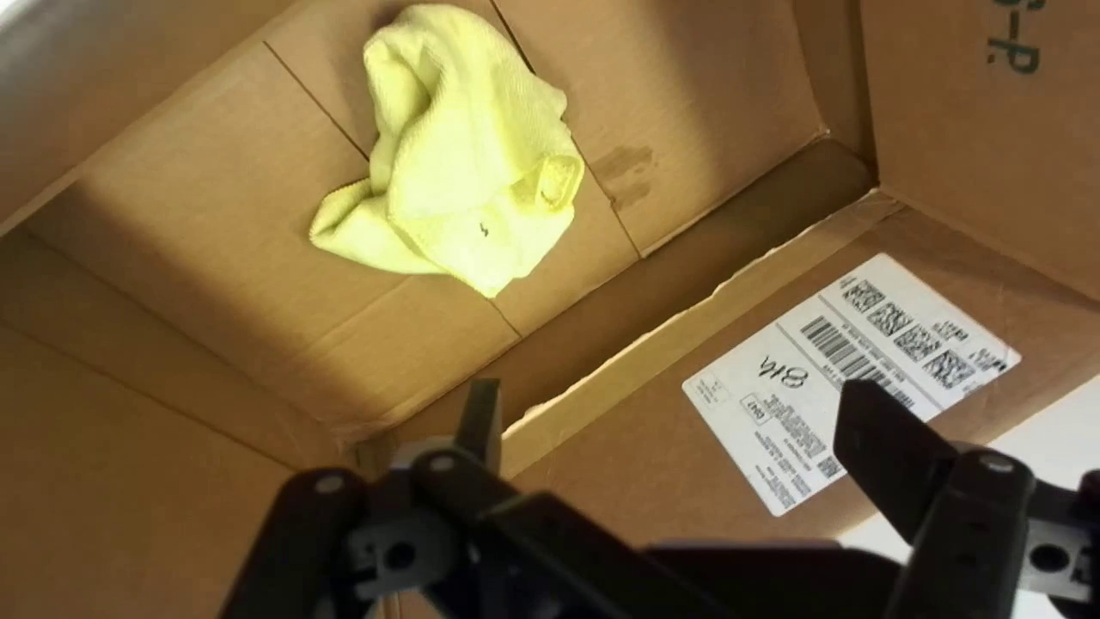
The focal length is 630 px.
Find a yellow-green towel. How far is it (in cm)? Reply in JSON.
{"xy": [470, 159], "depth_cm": 37.9}
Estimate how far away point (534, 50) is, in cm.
38.5
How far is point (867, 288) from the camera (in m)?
0.40
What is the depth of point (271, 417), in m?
0.46
